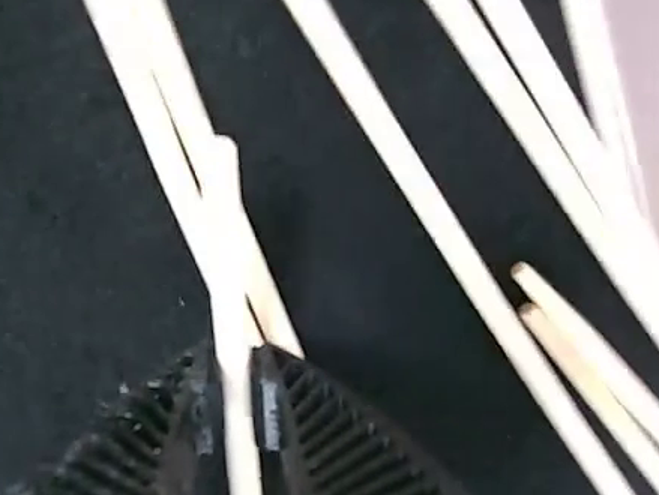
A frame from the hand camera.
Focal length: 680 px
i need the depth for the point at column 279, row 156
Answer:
approximately 12.8 cm
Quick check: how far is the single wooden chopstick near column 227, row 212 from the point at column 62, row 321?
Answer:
approximately 3.9 cm
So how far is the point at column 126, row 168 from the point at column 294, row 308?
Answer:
approximately 4.3 cm
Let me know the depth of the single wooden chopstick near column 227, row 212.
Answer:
approximately 12.3 cm
